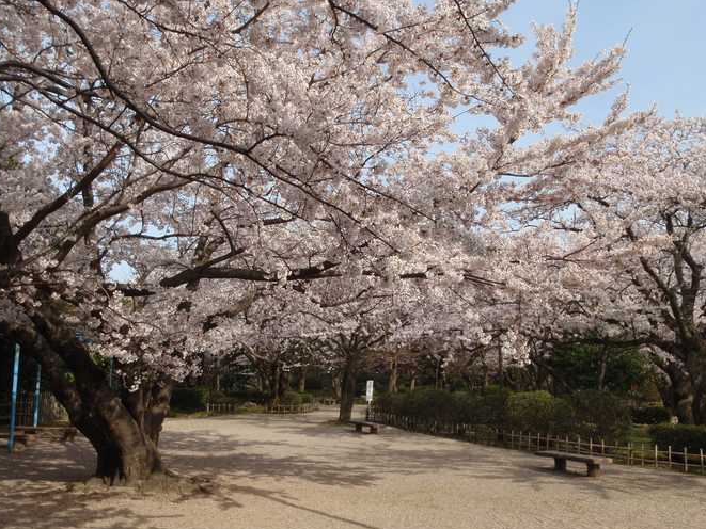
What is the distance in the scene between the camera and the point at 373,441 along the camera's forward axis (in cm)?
1756

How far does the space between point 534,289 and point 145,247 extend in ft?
25.5

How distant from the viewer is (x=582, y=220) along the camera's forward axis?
12.3m

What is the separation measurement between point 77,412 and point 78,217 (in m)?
2.79

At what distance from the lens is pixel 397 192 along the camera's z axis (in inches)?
244

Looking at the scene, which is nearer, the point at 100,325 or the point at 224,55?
the point at 224,55

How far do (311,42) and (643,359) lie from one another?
854 inches

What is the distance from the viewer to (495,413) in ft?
57.1

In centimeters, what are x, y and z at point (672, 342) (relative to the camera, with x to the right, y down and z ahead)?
(747, 184, 1442)

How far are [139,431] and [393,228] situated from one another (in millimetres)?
5511

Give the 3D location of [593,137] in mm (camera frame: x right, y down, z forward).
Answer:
(2599, -1378, 6750)

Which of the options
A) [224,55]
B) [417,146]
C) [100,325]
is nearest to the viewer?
[224,55]

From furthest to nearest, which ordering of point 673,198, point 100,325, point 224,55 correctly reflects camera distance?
1. point 673,198
2. point 100,325
3. point 224,55

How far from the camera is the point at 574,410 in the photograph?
14.9 metres

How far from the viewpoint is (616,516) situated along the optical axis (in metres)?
7.95

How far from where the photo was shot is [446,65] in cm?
508

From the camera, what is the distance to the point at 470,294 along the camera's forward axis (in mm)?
7833

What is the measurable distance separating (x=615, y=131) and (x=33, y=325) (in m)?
8.05

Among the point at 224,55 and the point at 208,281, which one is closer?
the point at 224,55

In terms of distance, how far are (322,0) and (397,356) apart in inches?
882

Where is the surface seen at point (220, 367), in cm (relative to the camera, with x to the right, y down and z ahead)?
(-667, 520, 3149)

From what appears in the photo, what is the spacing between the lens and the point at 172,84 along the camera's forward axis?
19.1 feet

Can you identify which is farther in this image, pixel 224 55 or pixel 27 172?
pixel 27 172
